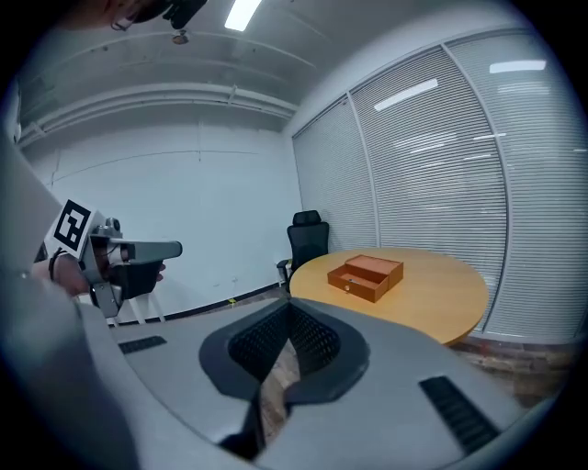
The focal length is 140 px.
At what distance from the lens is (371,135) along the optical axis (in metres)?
1.066

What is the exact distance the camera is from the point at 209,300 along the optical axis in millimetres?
1646

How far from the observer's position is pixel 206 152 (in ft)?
5.263

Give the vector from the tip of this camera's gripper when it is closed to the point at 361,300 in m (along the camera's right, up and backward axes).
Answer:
(0.257, -0.204, -0.347)

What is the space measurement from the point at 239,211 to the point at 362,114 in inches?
74.90

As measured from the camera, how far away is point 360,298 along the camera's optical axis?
1.534 ft

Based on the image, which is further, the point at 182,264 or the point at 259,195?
the point at 259,195

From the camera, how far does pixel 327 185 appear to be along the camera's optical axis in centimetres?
166.8

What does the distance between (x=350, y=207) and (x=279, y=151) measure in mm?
1593

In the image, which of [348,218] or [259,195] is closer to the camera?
[348,218]

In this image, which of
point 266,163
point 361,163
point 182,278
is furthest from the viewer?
point 266,163

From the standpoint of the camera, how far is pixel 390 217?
1106 mm

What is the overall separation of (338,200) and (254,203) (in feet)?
3.890

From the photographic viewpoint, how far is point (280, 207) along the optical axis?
2.222m

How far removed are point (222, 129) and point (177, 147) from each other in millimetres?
709

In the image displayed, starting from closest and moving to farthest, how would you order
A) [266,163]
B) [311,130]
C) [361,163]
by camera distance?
[361,163]
[311,130]
[266,163]

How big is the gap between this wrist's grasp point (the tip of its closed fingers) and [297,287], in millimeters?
571

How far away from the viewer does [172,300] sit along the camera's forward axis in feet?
4.517

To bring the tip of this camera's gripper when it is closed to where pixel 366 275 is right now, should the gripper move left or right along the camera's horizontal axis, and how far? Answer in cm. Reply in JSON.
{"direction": "right", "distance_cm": 33.5}

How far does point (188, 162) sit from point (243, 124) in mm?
1078

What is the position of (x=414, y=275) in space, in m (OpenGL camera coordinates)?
(0.572, -0.211, -0.519)

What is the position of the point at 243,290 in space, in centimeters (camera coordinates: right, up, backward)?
(-74.5, -88.2, -191.0)

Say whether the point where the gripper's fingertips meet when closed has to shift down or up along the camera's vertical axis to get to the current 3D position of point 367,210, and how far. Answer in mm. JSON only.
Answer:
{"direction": "up", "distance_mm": 261}

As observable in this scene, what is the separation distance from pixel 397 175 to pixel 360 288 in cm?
107.0

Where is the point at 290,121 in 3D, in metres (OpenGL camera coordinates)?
(-0.053, 1.834, -1.962)

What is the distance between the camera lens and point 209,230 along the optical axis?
1673 mm

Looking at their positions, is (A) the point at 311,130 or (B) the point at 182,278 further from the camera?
(A) the point at 311,130
